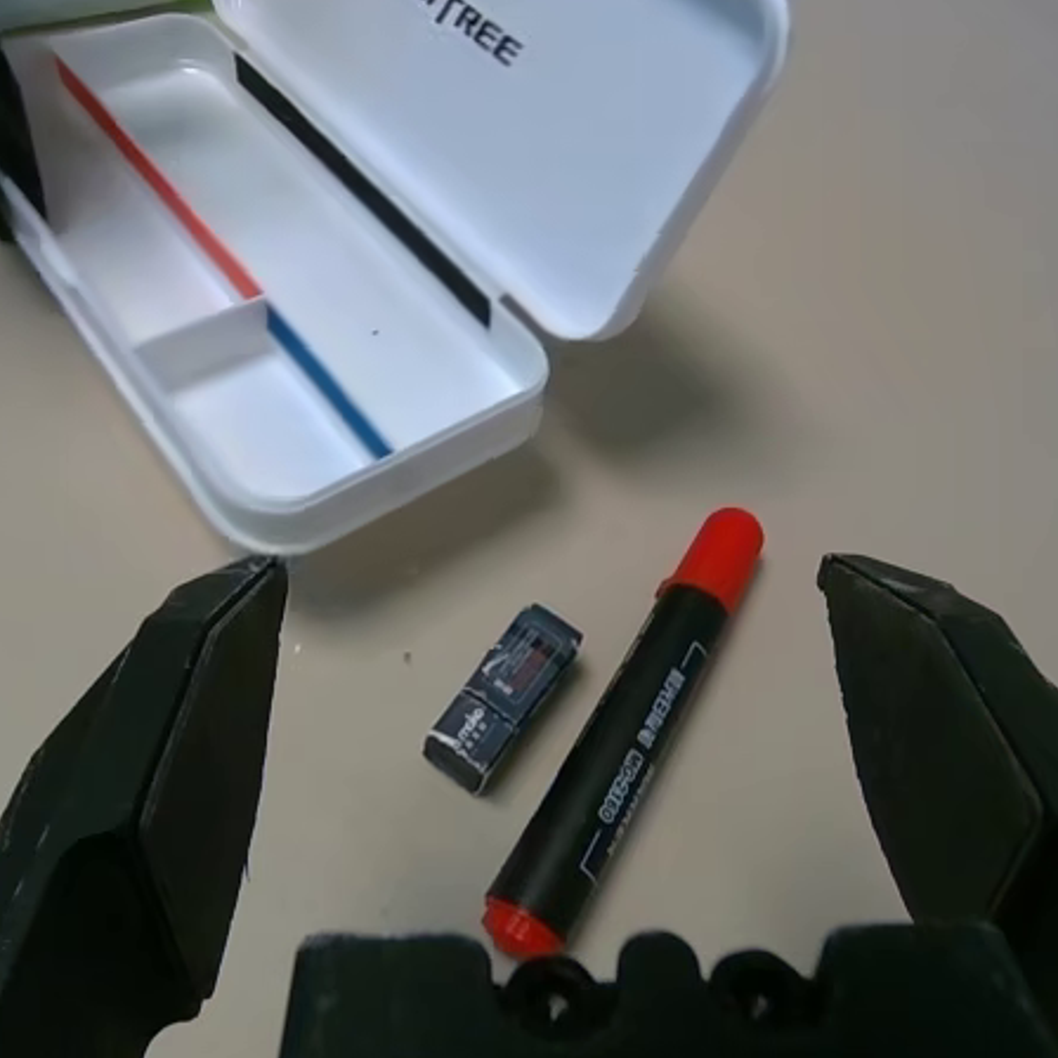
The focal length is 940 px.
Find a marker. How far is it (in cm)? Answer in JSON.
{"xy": [544, 889], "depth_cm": 18.2}
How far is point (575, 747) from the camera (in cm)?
20.4
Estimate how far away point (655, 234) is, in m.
0.217
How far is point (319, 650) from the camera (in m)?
0.222
